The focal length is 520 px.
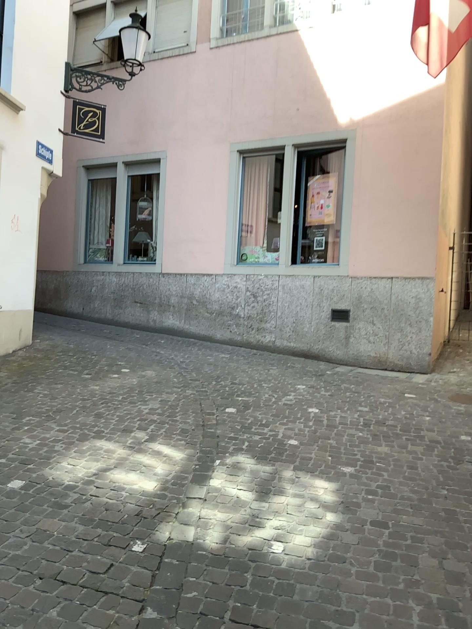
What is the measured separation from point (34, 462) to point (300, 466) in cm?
172

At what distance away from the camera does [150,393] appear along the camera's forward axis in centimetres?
498

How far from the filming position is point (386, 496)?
10.1 ft

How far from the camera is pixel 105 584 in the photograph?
215 centimetres

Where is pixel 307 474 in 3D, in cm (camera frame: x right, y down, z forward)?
(45, 105, 337)

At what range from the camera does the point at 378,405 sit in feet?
16.3

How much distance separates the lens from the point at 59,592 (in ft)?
6.83

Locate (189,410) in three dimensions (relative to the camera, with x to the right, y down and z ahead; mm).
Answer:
(-419, 859, 4578)

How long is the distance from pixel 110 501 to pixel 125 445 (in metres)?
0.85

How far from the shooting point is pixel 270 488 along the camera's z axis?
10.3ft

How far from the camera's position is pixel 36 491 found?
293 cm

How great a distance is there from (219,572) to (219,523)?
0.42 m

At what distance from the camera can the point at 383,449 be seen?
3.86m

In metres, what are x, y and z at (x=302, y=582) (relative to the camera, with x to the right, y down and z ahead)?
(0.28, 1.15, 2.21)

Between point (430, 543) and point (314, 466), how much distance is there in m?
1.03

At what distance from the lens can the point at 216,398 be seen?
4.98 meters
